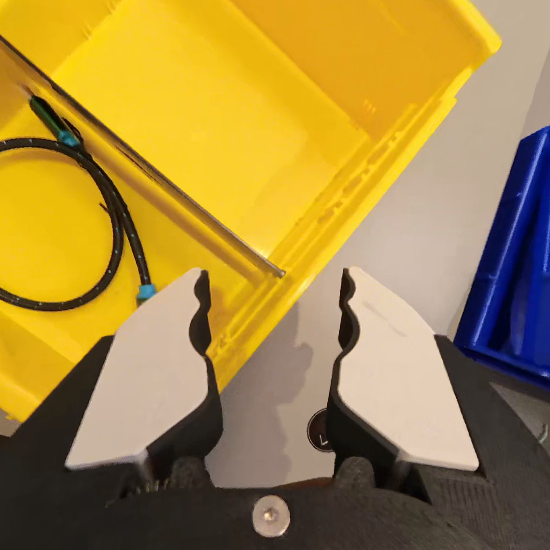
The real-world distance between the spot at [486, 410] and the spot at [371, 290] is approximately 5.0 cm.
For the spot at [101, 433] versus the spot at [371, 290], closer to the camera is the spot at [101, 433].
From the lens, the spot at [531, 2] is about 27.6 cm away.
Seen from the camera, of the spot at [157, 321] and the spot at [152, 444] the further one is the spot at [157, 321].
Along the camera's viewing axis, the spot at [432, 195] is 25.9 cm out.
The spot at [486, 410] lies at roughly 6.8 cm from the camera.
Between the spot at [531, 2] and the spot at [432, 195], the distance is 18.1 cm.
